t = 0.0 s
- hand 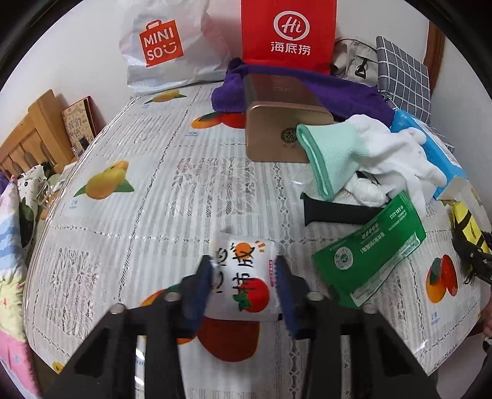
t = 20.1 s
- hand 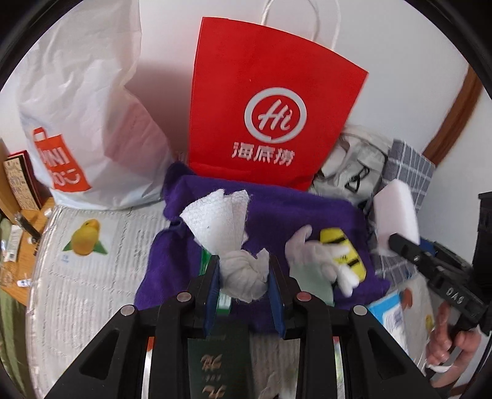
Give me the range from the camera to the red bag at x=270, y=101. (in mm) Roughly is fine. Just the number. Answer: 208
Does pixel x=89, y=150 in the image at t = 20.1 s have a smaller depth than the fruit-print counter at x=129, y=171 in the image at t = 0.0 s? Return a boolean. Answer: True
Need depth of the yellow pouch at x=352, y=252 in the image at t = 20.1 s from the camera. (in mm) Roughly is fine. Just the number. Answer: 281
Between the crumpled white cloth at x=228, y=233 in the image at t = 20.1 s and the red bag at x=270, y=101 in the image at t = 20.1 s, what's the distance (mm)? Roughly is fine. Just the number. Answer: 180
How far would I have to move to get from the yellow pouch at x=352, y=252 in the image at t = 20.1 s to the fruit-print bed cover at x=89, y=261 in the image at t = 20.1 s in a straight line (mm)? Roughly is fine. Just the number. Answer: 418
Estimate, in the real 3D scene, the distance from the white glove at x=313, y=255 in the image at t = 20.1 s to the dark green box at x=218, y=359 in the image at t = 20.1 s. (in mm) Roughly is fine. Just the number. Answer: 181
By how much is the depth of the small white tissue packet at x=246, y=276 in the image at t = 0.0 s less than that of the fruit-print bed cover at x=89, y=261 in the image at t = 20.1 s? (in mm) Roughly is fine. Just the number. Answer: 88
